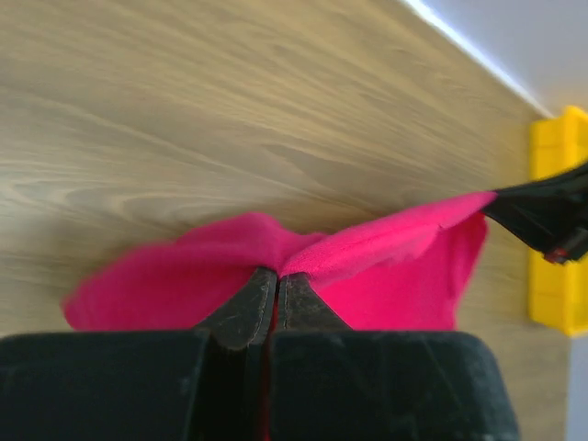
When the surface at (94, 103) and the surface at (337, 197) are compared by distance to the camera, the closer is the surface at (94, 103).
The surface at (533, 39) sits 49.9 centimeters from the camera.
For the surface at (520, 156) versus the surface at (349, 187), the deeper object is the surface at (520, 156).
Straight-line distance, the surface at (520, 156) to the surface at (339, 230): 42.2 centimeters.
